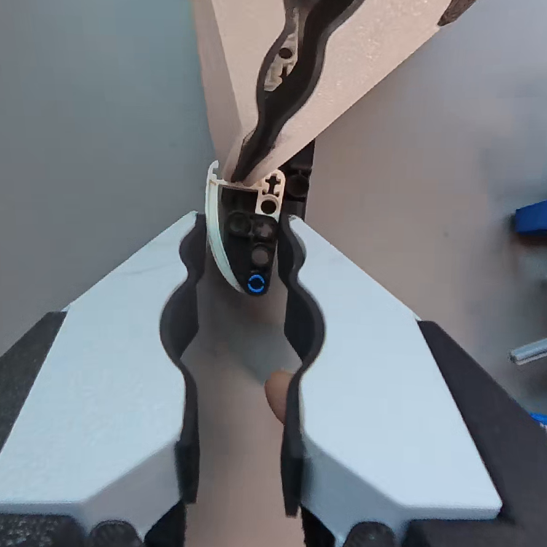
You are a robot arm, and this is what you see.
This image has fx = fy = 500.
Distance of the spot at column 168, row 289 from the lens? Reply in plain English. Estimated at 0.100 metres.
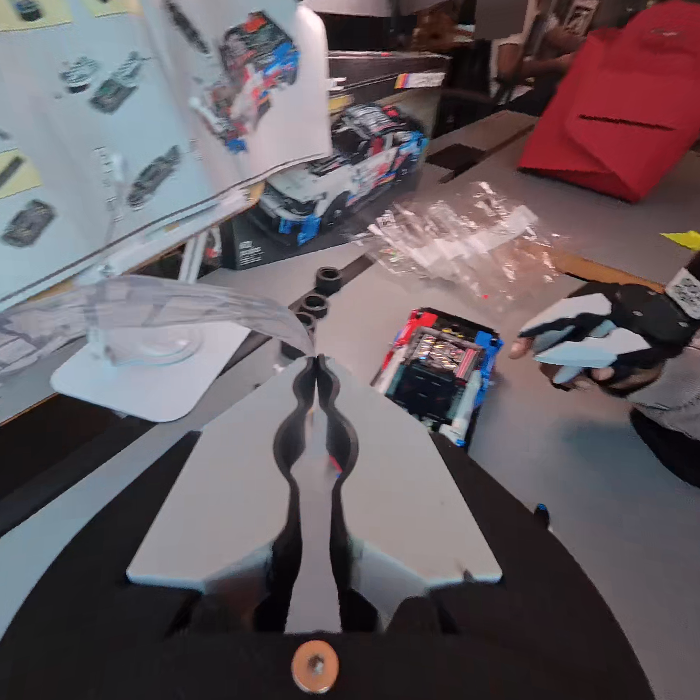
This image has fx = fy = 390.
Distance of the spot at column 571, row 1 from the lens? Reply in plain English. Estimated at 3.260 metres.
